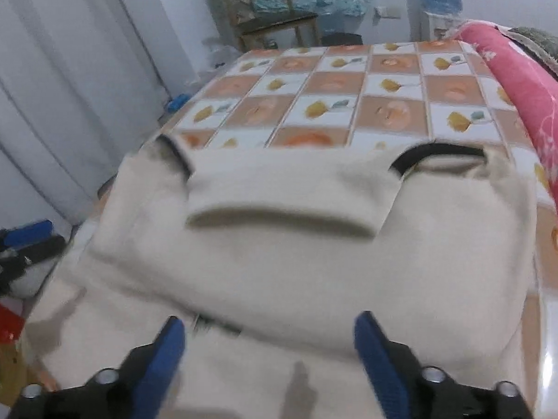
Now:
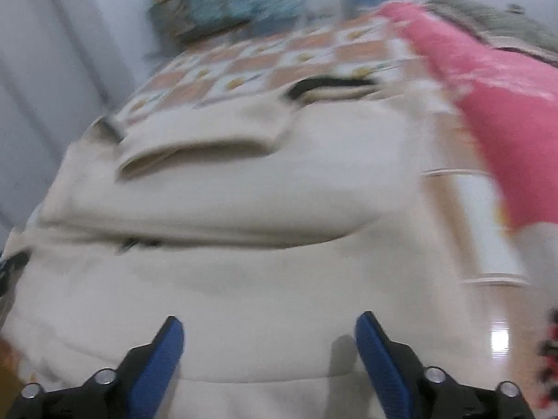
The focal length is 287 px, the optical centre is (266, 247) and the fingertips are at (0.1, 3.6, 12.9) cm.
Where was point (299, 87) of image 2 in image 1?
[408, 156]
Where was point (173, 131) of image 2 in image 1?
[258, 185]
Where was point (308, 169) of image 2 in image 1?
[411, 275]
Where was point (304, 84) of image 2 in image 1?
[414, 153]
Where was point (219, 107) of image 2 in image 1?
[312, 158]
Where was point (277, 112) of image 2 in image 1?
[383, 189]
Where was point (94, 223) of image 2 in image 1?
[160, 280]
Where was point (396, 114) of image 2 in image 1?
[502, 205]
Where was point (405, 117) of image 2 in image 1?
[511, 210]
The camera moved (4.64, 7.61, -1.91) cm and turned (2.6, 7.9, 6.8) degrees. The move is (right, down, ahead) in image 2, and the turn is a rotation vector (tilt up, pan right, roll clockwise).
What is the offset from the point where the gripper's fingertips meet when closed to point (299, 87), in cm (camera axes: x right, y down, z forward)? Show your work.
Match in image 1: (408, 156)
Lens distortion: too large to triangulate
Estimated depth ~ 24.3 cm
Right of the camera ~ 3.1 cm
Down from the camera ~ -15.3 cm
Offset = (right, down, depth) - fingertips = (3.1, -15.3, 24.3) - (0.1, 3.6, 12.9) = (3.0, -18.9, 11.4) cm
Would closing now pinch that exact spot? no
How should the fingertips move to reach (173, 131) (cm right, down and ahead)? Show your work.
Match in image 1: (258, 185)
Lens distortion: too large to triangulate
Estimated depth ~ 25.9 cm
Right of the camera ~ -9.3 cm
Down from the camera ~ -11.6 cm
Offset = (right, down, depth) - fingertips = (-9.3, -11.6, 25.9) - (0.1, 3.6, 12.9) = (-9.4, -15.2, 13.0) cm
Would closing now pinch that exact spot? no
